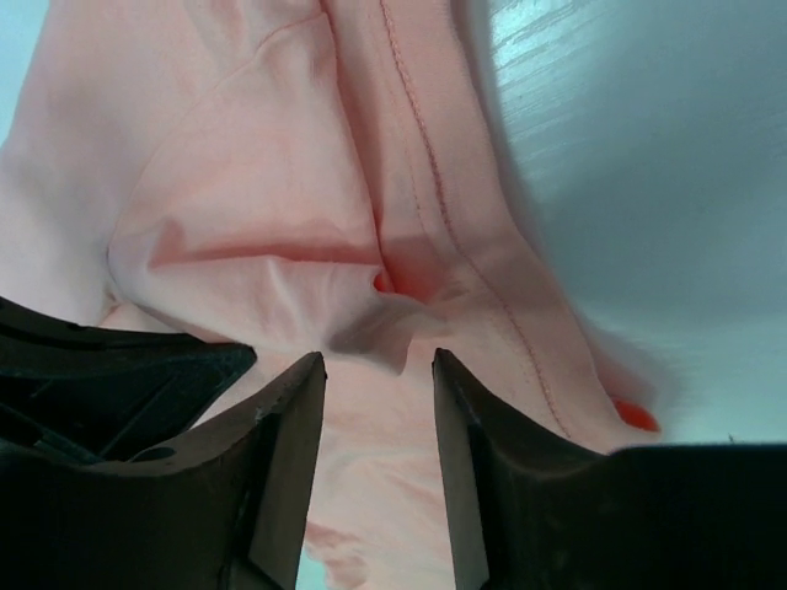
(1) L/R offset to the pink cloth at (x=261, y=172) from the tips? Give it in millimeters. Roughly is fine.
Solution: left: 40
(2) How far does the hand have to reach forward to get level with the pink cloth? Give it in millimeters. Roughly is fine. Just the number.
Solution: 57
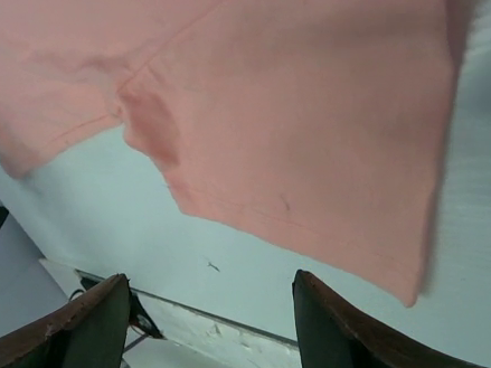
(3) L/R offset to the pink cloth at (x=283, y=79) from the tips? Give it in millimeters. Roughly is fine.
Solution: right: 30
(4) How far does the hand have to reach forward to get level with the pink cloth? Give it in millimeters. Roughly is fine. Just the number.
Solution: 91
